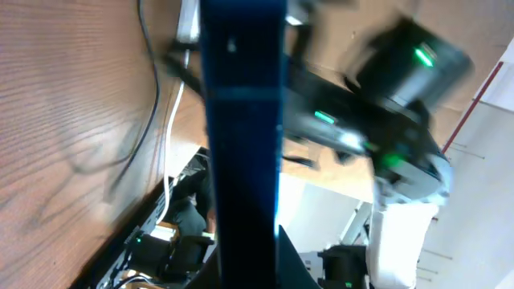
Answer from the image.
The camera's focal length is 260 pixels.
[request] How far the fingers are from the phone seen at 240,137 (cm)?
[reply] Approx. 5.7 cm.
